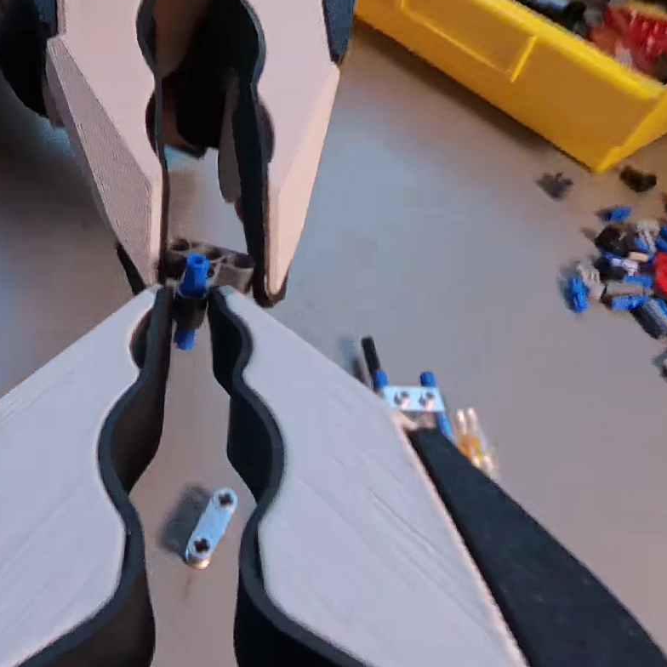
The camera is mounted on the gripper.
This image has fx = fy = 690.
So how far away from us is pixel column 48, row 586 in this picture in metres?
0.067
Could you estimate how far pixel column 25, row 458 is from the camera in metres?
0.083
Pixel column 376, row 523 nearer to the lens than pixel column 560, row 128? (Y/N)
Y
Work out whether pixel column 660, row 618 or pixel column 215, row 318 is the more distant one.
pixel column 660, row 618
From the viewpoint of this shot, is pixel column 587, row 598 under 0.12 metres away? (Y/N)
Y
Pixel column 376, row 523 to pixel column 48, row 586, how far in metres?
0.038
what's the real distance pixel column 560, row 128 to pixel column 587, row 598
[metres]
0.327
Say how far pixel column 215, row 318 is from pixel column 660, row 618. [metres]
0.171
